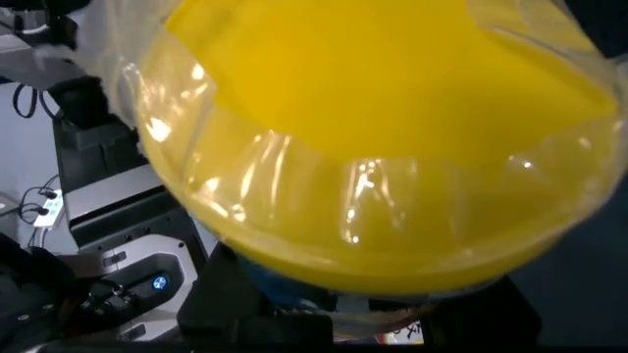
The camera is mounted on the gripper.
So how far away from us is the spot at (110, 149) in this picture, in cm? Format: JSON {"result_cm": 53}
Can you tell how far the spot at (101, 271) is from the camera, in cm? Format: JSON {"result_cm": 41}
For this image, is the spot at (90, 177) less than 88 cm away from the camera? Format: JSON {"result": true}
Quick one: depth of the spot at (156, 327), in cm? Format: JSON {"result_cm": 40}
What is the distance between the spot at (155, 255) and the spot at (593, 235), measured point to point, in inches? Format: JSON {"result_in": 19}
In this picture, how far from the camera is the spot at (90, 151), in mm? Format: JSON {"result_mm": 528}
